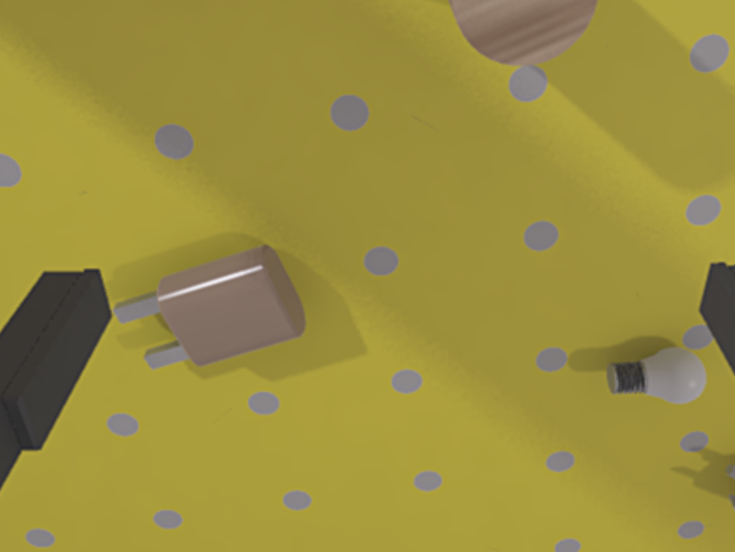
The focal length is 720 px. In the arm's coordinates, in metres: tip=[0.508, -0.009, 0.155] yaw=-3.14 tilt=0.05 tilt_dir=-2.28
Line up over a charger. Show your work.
Charger: pixel (222, 309)
Where the gripper would land: (390, 49)
Offset right in the image: about -0.058 m
Offset up in the image: about -0.082 m
Image right, in the arm's axes = (cos(yaw), sin(yaw)) = (cos(-3.14), sin(-3.14)) = (-1.000, -0.002)
Image up, in the arm's axes = (-sin(yaw), cos(yaw)) = (0.002, -1.000)
Move = offset right * image right + offset up * image up = -0.058 * (-1.000, -0.002) + (-0.082) * (0.002, -1.000) = (0.058, 0.082) m
Target = tip + move = (0.508, -0.009) + (0.058, 0.082) = (0.566, 0.073) m
Length of the move = sqrt(0.058^2 + 0.082^2) = 0.100 m
Lined up before the move (within 0.02 m)? 0.100 >= 0.02, so no
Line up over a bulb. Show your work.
Bulb: pixel (660, 376)
Where the gripper would land: (390, 49)
Offset right in the image: about 0.097 m
Offset up in the image: about -0.120 m
Image right, in the arm's axes = (cos(yaw), sin(yaw)) = (cos(-3.14), sin(-3.14)) = (-1.000, -0.002)
Image up, in the arm's axes = (-sin(yaw), cos(yaw)) = (0.002, -1.000)
Move = offset right * image right + offset up * image up = 0.097 * (-1.000, -0.002) + (-0.120) * (0.002, -1.000) = (-0.097, 0.120) m
Target = tip + move = (0.508, -0.009) + (-0.097, 0.120) = (0.411, 0.111) m
Length of the move = sqrt((-0.097)^2 + 0.120^2) = 0.154 m
Lined up before the move (within 0.02 m)? 0.154 >= 0.02, so no
